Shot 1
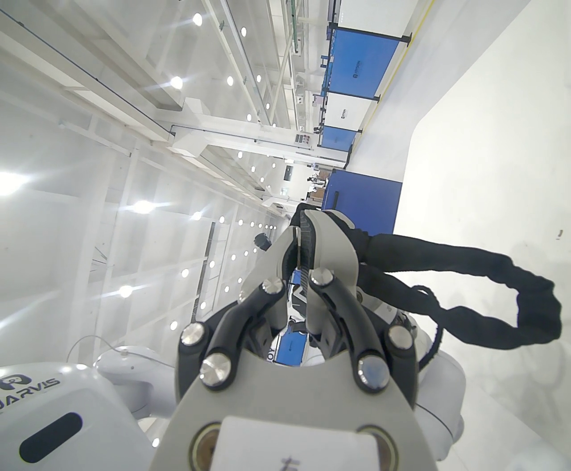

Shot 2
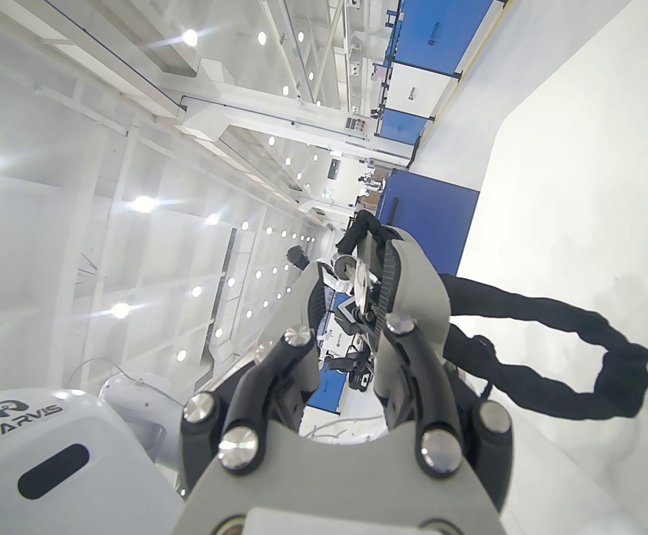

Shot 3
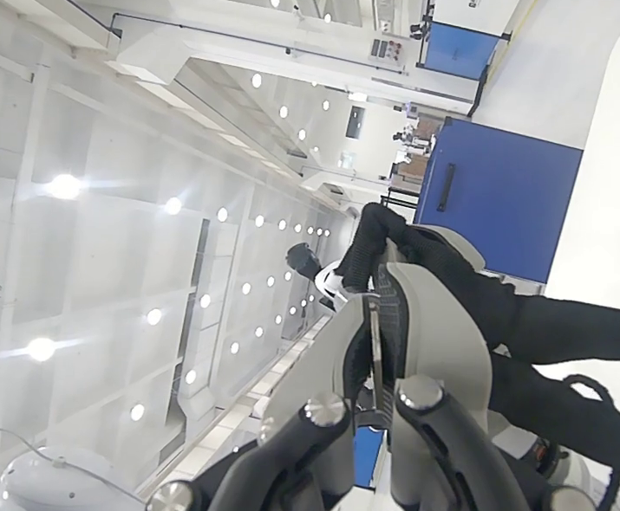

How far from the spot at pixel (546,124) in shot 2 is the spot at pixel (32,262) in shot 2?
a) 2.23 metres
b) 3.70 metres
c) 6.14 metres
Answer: b
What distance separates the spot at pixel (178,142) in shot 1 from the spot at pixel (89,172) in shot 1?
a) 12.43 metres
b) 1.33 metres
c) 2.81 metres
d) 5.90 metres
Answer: b
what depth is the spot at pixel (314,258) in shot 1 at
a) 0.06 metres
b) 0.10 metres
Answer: b
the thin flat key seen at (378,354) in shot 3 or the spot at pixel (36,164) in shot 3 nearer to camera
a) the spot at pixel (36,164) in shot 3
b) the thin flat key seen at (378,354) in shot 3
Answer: b
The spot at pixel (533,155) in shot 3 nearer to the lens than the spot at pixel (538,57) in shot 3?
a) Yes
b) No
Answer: a
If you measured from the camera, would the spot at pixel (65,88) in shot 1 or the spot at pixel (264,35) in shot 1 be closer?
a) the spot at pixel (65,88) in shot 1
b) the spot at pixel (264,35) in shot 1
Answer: a
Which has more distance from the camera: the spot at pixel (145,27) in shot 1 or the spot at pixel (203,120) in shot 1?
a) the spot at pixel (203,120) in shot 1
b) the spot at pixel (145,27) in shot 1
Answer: a
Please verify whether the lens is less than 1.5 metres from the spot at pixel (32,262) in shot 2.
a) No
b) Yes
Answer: a
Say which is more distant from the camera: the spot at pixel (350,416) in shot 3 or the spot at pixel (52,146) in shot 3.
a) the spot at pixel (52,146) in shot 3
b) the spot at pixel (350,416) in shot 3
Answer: a
